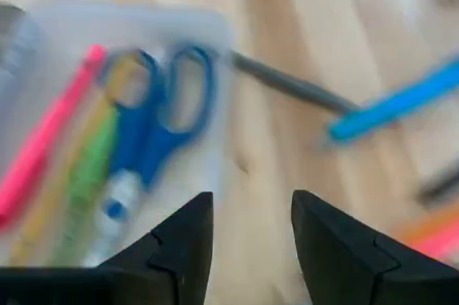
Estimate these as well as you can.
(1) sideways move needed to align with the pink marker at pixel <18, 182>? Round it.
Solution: Just about 0.12 m to the left.
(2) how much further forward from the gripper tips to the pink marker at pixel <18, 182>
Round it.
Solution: It's 0.07 m.
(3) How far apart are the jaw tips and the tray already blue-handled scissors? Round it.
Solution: Approximately 0.10 m.
